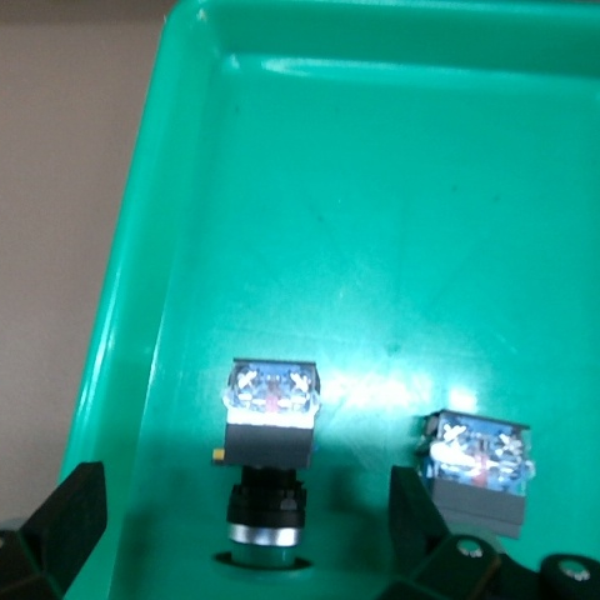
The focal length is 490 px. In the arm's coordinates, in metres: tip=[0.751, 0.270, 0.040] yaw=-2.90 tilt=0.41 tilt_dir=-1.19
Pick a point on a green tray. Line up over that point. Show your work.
Green tray: pixel (419, 199)
Going straight down, the gripper lands at: (257, 475)
Error right in the image ≈ 0.075 m
Error up in the image ≈ 0.122 m
Image right, in the arm's axes = (cos(yaw), sin(yaw)) = (cos(-2.90), sin(-2.90)) = (-0.971, -0.239)
Image up, in the arm's axes = (-sin(yaw), cos(yaw)) = (0.239, -0.971)
Move = error right * image right + error up * image up = 0.075 * (-0.971, -0.239) + 0.122 * (0.239, -0.971) = (-0.044, -0.136) m
Target = tip + move = (0.751, 0.270) + (-0.044, -0.136) = (0.707, 0.134) m
Length of the move = sqrt((-0.044)^2 + (-0.136)^2) = 0.143 m
Lined up already (within 0.02 m)? 0.143 >= 0.02, so no
